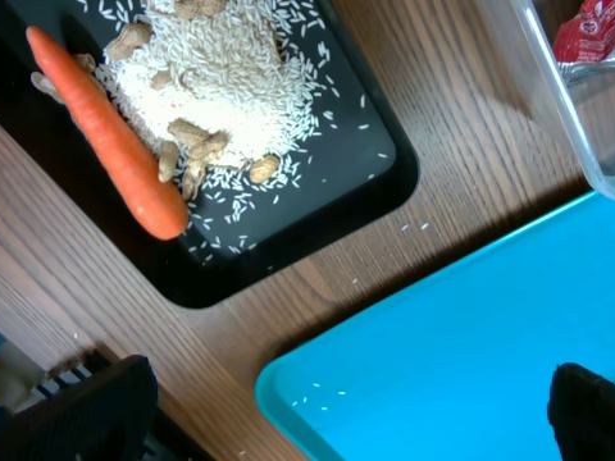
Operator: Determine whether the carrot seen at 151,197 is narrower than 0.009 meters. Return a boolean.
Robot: false
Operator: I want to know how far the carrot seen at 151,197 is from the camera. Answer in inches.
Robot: 10.0
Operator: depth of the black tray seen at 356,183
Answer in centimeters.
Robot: 27.8
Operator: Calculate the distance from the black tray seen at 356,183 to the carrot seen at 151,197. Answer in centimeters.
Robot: 12.9
